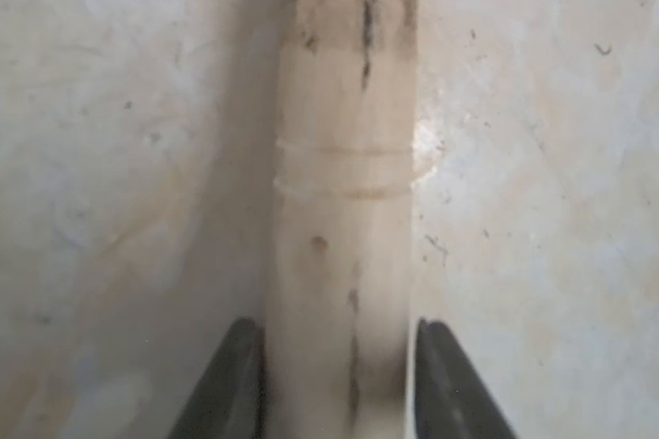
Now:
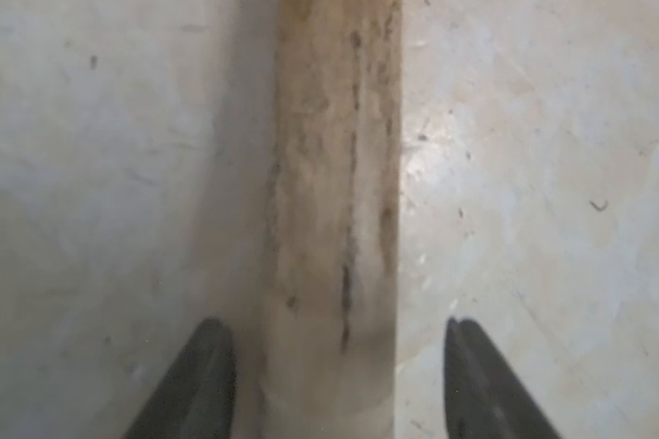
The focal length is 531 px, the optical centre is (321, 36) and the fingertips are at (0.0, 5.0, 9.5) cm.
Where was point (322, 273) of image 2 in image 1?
[342, 9]
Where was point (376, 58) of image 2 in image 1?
out of view
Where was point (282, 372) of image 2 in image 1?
[299, 116]
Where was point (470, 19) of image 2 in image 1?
out of view
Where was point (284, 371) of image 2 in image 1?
[301, 114]
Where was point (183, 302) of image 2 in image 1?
[205, 79]
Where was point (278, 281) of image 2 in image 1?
[297, 26]
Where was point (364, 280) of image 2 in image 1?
[384, 20]
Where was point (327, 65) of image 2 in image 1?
out of view
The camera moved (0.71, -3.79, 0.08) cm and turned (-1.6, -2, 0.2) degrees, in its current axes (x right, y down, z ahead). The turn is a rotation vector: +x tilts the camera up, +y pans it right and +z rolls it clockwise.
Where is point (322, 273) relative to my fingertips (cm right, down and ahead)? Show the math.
In image 1: (342, 9)
Lens distortion: small
Corrected for the turn = (342, 9) rotated by (1.6, 2, -0.2) degrees = (361, -6)
Shift in y = -6 − 273 = -279 px
Pixels from centre = -6 − 36 = -42 px
Depth = (focal length × move down − pixels from centre × move ahead) ÷ shift = (531 × (-3.79) − (-42) × 0.08) ÷ (-279) = (-2012.49 − (-3.36)) ÷ (-279) = -2009.13 ÷ (-279) = 7.2 cm
Right of the camera ≈ 0.0 cm
Down from the camera ≈ 3.0 cm
From the fingertips = (right, down, depth) − fingertips = (0.0, 3.0, 7.2) − (0.0, 5.0, 9.5) = (0.0, -2.0, -2.3) cm
If I closed now, would that point be between the fingertips? no
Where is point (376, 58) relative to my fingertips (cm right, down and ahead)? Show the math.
In image 1: out of view, so can't triangulate
Depth by eye ≈ 8.1 cm
Right of the camera = (x − centre x) × depth ÷ focal length = (376 − 321) × 8.1 ÷ 531 = 0.8 cm
Down from the camera = (y − centre y) × depth ÷ focal length = (58 − 36) × 8.1 ÷ 531 = 0.3 cm
From the fingertips = (right, down, depth) − fingertips = (0.8, 0.3, 8.1) − (0.0, 5.0, 9.5) = (0.8, -4.7, -1.4) cm
If I closed now, would that point be between the fingertips? no
